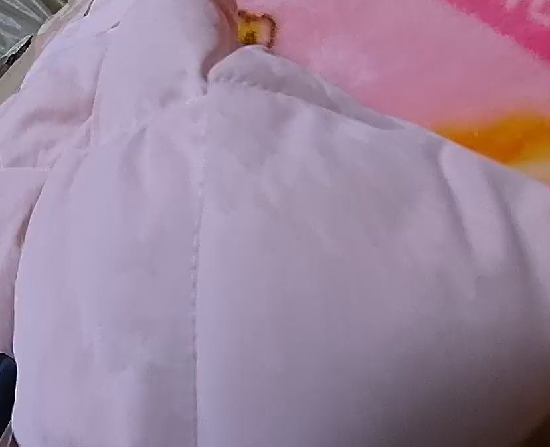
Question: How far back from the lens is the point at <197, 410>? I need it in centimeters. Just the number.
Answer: 7.0

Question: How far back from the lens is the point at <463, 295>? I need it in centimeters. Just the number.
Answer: 7.2

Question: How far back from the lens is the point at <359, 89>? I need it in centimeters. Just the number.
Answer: 16.7

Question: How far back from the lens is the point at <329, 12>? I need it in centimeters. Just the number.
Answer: 20.5

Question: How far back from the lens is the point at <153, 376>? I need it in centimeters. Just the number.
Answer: 7.2

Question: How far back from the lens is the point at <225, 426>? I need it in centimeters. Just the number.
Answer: 6.8

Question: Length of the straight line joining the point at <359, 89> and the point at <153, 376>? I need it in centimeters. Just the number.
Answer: 14.3

